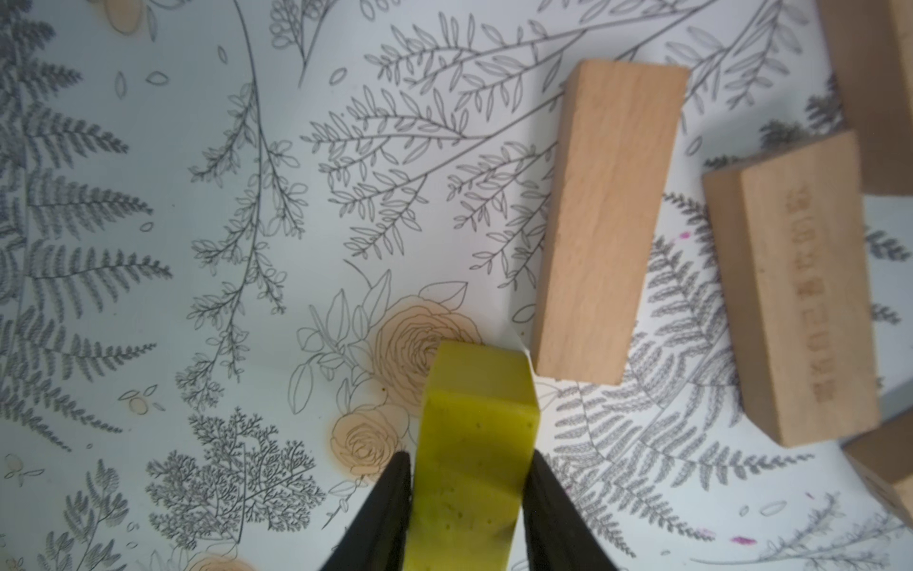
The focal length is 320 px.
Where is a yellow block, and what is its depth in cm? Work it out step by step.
Location: (480, 417)
Endpoints: (416, 454), (528, 469)
Span in pixels = sqrt((528 - 416)^2 + (469 - 454)^2) = 113 px
Actual span: about 2.8 cm
Depth = focal length * actual span / span in pixels = 320 * 2.8 / 113 = 7.9 cm
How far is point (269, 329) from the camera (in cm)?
11.1
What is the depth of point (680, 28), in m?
0.080
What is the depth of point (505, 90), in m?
0.087
